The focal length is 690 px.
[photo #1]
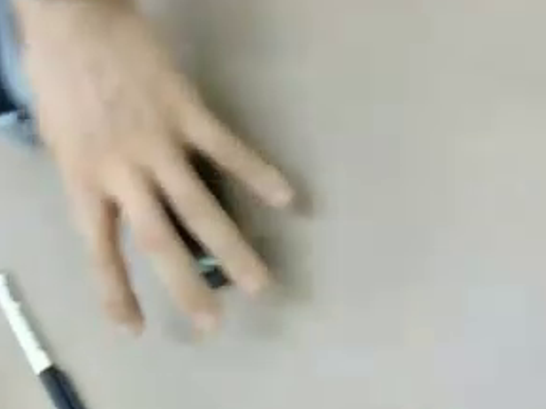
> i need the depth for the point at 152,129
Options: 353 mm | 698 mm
353 mm
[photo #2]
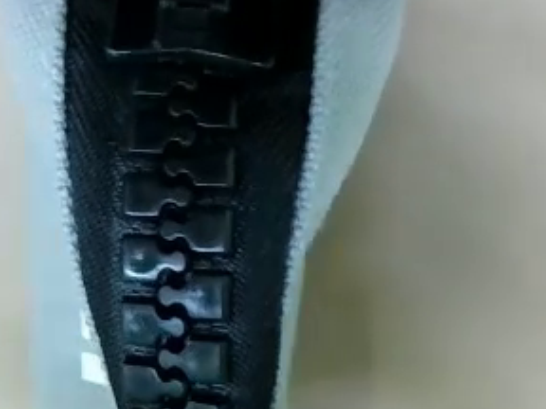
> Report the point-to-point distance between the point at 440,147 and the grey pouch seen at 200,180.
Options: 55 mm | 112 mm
112 mm
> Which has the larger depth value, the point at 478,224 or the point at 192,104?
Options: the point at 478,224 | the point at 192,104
the point at 478,224
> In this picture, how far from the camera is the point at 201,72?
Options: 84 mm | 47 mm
84 mm
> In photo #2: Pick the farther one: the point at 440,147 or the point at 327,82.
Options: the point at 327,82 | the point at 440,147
the point at 440,147
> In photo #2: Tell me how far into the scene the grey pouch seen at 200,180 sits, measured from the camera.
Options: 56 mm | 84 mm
84 mm
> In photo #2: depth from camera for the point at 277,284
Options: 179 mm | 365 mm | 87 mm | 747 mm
87 mm
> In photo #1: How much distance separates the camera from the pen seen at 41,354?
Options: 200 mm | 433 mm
433 mm
